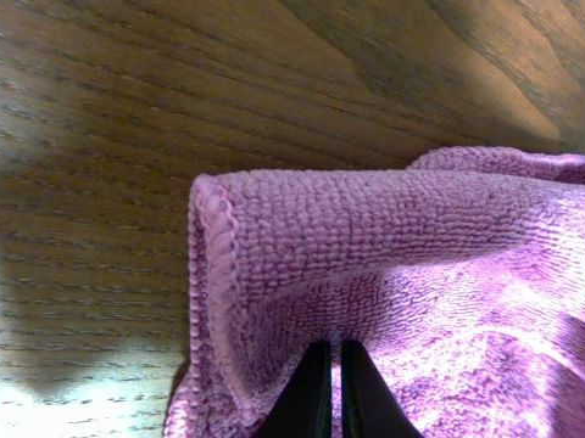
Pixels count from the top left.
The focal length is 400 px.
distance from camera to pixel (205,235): 7.6 centimetres
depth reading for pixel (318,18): 7.8 centimetres
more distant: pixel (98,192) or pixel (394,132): pixel (394,132)
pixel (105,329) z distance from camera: 8.2 centimetres
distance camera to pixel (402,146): 9.6 centimetres
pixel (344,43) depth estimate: 8.2 centimetres
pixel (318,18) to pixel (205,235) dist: 4.8 centimetres
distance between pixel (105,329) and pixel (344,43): 7.6 centimetres
